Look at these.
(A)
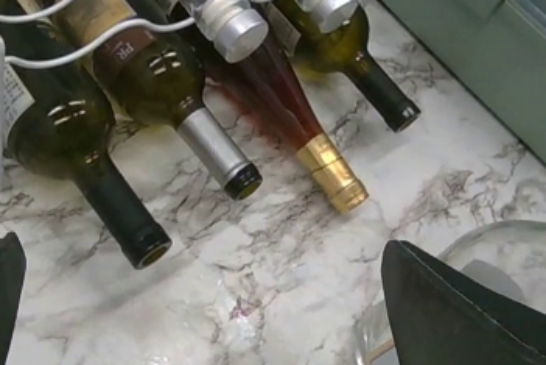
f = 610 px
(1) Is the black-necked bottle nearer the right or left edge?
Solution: left
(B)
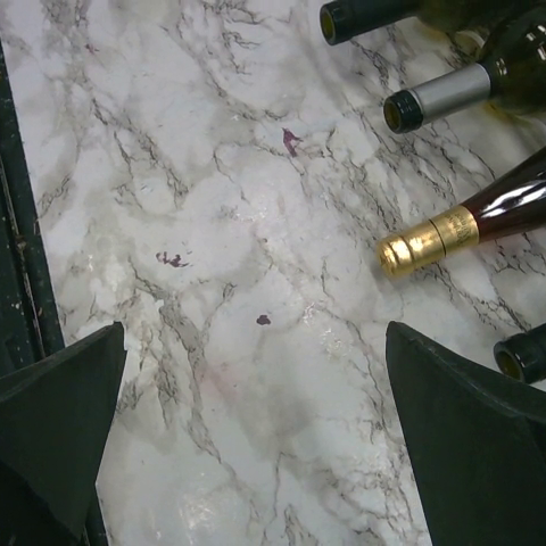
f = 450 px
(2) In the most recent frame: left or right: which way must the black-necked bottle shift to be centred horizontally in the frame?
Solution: left
